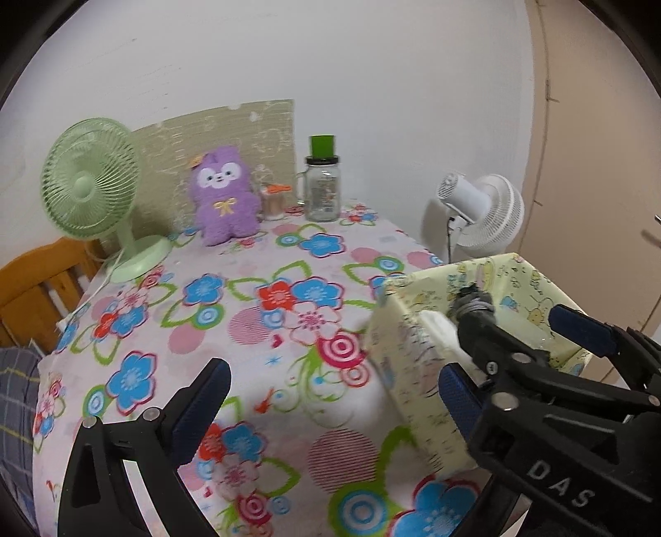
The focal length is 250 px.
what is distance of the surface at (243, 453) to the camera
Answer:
6.9 inches
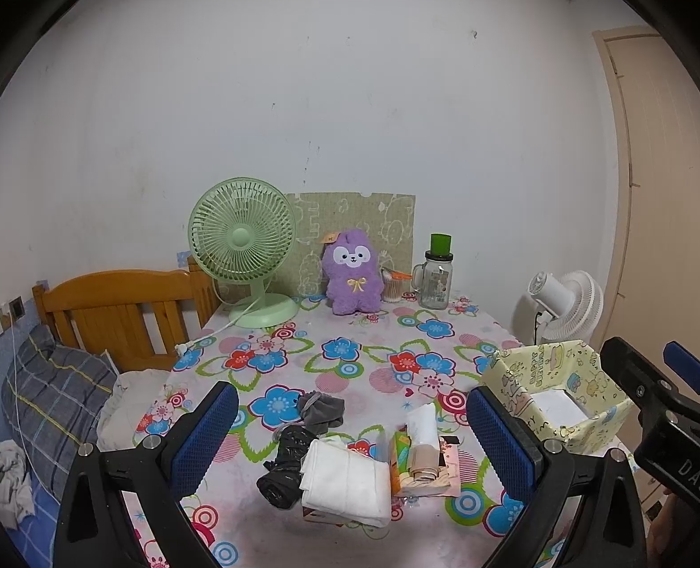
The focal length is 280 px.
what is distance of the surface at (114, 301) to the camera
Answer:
25.5 inches
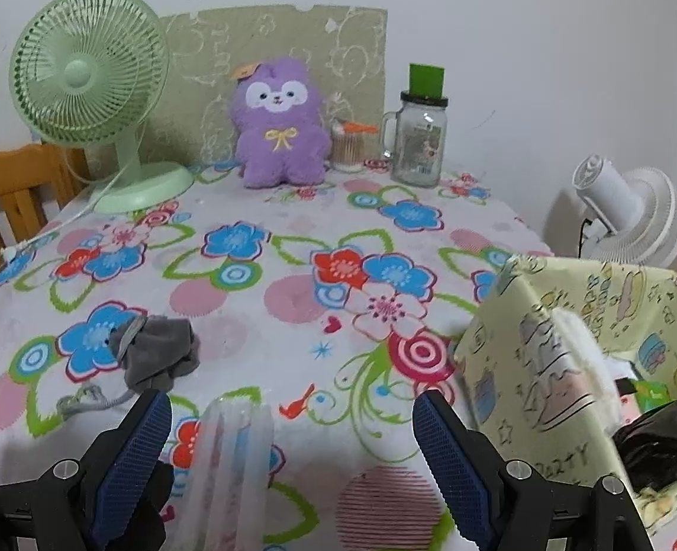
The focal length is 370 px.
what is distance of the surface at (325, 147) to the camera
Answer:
20.6 inches
